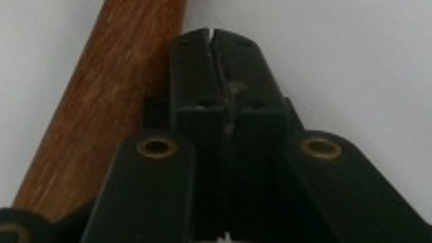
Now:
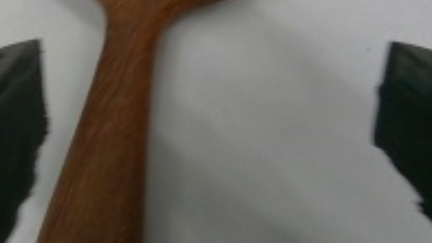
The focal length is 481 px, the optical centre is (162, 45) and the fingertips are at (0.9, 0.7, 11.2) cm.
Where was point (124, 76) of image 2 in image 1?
[143, 20]
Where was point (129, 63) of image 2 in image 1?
[153, 3]
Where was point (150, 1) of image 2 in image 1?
out of view
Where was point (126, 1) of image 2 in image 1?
out of view
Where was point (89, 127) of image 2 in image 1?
[86, 88]
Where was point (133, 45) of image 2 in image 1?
out of view
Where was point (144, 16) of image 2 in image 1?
out of view
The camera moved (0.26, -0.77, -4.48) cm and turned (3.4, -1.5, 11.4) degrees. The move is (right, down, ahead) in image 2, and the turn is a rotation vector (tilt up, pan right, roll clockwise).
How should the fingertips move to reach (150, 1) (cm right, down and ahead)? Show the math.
Match in image 1: out of view, so can't triangulate
Depth by eye ≈ 15.6 cm
Right of the camera = (x - centre x) * depth / focal length = (150 - 162) * 15.6 / 481 = -0.4 cm
Down from the camera = (y - centre y) * depth / focal length = (1 - 45) * 15.6 / 481 = -1.4 cm
From the fingertips = (right, down, depth) - fingertips = (-0.4, -1.4, 15.6) - (0.9, 0.7, 11.2) = (-1.3, -2.1, 4.4) cm
Between the fingers? no
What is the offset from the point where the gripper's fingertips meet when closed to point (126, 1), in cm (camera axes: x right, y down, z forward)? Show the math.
Match in image 1: out of view, so can't triangulate
Depth by eye ≈ 15.6 cm
Right of the camera = (x - centre x) * depth / focal length = (126 - 162) * 15.6 / 481 = -1.2 cm
Down from the camera = (y - centre y) * depth / focal length = (1 - 45) * 15.6 / 481 = -1.4 cm
From the fingertips = (right, down, depth) - fingertips = (-1.2, -1.4, 15.6) - (0.9, 0.7, 11.2) = (-2.1, -2.1, 4.4) cm
Between the fingers? no
